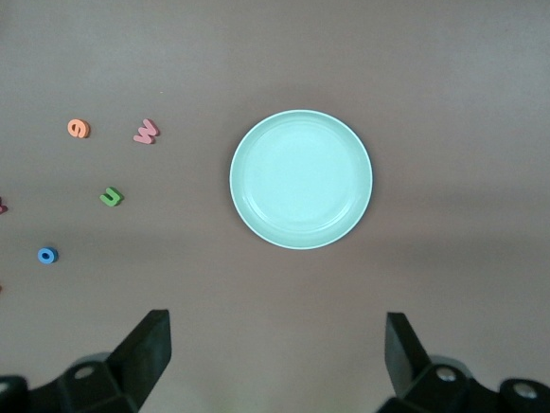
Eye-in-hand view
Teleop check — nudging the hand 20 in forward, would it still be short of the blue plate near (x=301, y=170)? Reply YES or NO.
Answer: NO
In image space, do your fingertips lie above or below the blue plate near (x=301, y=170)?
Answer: below
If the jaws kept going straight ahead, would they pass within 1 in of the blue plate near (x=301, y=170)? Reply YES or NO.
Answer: NO
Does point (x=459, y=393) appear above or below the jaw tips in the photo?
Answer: below
